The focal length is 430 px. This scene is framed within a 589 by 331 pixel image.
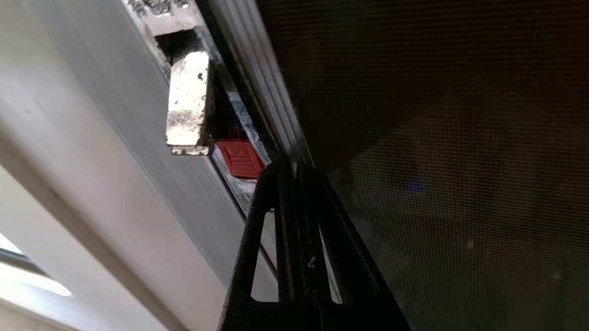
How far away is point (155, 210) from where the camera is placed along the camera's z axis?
704mm

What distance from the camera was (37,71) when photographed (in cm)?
52.7

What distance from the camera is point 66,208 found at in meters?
0.858

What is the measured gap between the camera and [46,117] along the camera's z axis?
23.98 inches

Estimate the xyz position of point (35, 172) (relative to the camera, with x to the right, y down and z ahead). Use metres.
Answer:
(-0.499, 0.012, 0.779)

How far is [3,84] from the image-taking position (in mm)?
584

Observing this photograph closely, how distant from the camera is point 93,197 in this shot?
0.760 metres

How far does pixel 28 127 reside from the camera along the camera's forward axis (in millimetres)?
653

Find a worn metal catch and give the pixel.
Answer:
[189,104]

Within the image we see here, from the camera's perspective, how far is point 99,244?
936mm
